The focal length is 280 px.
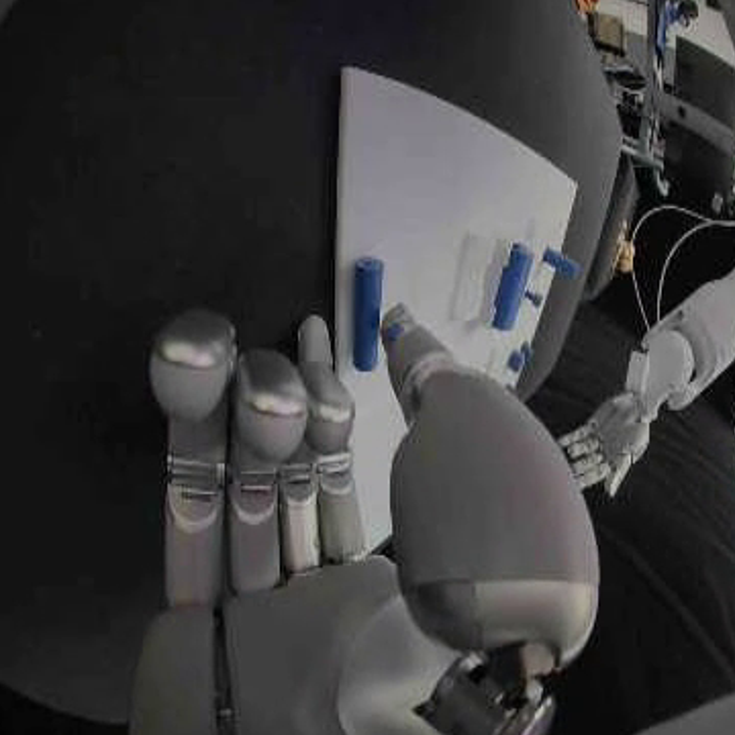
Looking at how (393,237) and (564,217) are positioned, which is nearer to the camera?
(393,237)

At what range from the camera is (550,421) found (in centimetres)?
112.9

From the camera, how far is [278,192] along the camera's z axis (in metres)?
0.105

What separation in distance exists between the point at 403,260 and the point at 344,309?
45 millimetres

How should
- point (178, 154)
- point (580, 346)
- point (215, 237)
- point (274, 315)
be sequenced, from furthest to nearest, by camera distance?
point (580, 346)
point (274, 315)
point (215, 237)
point (178, 154)

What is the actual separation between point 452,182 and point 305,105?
0.103 meters

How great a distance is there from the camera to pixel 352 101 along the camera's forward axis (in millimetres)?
101

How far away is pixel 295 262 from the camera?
0.408 feet

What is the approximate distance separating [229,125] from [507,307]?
22.2 cm

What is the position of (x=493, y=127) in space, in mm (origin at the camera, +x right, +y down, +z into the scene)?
(90, -141, 162)

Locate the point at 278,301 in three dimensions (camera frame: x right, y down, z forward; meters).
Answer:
(-0.042, -0.026, 0.127)

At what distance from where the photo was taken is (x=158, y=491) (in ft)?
0.390

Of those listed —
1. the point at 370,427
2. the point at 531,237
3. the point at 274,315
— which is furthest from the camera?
the point at 531,237

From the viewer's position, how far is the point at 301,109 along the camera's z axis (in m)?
0.094

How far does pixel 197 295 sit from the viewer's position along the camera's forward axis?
101mm

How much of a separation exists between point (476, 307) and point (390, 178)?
0.473 ft

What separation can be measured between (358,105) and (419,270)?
9.1 centimetres

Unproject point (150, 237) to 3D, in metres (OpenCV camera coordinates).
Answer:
(-0.080, -0.041, 0.079)

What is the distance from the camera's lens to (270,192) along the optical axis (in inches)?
4.06

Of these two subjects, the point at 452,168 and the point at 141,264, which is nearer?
the point at 141,264

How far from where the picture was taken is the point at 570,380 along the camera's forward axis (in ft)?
4.451

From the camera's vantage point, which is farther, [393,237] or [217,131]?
[393,237]

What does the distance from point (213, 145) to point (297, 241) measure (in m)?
0.050
